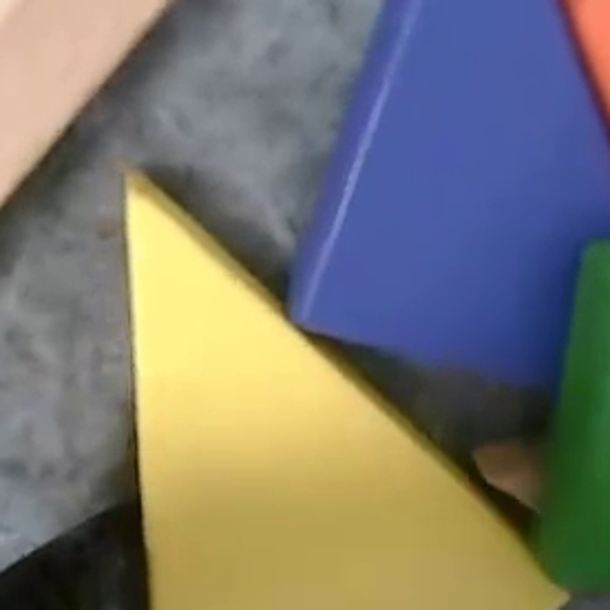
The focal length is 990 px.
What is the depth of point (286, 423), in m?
0.104
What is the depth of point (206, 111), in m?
0.100
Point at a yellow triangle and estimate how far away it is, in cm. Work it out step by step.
Pixel: (337, 577)
Endpoints: (148, 542), (501, 523)
Apparent size = √((501 - 148)² + (542 - 523)²) = 354 px
Physical size ≈ 3.9 cm
Distance from the camera = focal length × physical size / apparent size = 990 × 3.9 / 354 = 10.9 cm
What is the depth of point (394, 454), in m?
0.106
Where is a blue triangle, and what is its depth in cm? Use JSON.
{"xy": [474, 180], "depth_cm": 9.4}
